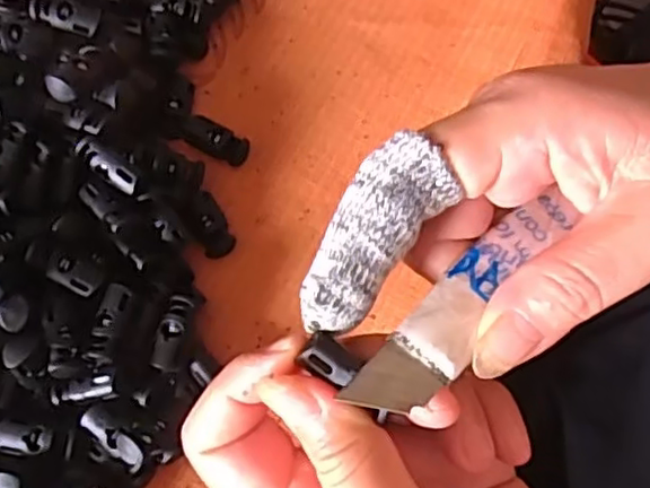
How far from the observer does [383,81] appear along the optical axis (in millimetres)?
324

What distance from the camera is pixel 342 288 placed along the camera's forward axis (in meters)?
0.178

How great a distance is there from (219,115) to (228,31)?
0.044 metres

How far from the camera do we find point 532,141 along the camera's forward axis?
0.578 ft

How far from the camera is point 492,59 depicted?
32.1cm

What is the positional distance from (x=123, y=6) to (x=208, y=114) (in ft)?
0.190

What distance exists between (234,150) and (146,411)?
113 millimetres

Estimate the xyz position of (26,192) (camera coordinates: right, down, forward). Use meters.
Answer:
(-0.109, -0.019, 0.269)

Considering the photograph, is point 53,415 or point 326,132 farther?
point 326,132

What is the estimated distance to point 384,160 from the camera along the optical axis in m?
0.181

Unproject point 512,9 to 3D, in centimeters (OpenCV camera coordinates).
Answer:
(8.7, -10.8, 33.1)

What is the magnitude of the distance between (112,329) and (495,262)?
5.42 inches

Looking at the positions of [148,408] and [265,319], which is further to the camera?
[265,319]

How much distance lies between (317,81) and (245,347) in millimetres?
123

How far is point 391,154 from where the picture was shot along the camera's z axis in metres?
0.180

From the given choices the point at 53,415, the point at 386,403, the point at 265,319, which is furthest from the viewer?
the point at 265,319

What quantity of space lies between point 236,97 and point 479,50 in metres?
0.112

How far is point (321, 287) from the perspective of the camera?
178mm

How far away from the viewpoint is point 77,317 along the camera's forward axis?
0.258m

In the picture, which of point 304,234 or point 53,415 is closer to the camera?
point 53,415

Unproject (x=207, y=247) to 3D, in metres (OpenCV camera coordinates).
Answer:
(-0.047, 0.002, 0.293)

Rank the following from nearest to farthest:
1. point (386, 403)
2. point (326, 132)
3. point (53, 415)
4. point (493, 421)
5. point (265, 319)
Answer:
point (386, 403), point (493, 421), point (53, 415), point (265, 319), point (326, 132)

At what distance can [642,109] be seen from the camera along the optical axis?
175 mm
